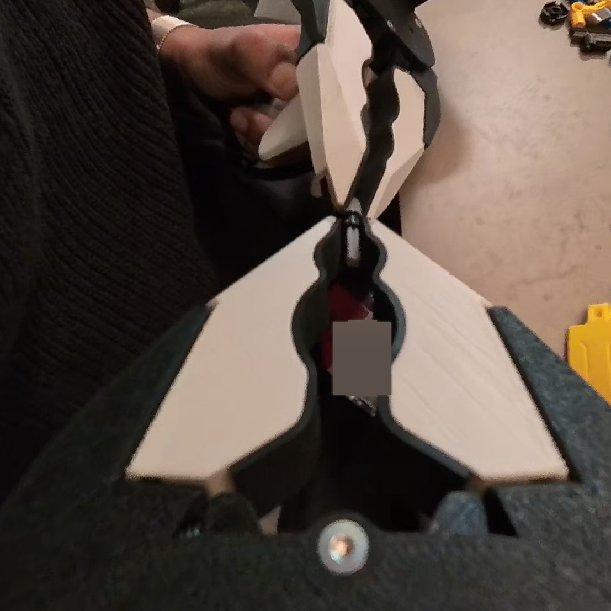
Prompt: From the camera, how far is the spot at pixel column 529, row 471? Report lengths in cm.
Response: Roughly 6.4 centimetres from the viewpoint.

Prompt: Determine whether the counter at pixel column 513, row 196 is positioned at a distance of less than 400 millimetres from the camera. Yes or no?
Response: yes

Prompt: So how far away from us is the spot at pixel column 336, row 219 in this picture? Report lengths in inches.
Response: The spot at pixel column 336, row 219 sits about 5.3 inches away.

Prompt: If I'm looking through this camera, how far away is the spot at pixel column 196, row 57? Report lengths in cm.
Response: Depth: 24.1 centimetres.

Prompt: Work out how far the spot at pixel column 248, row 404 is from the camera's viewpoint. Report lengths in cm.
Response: That's 7.8 centimetres.

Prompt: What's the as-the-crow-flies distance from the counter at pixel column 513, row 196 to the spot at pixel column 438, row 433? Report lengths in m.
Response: Somewhere around 0.189 metres.

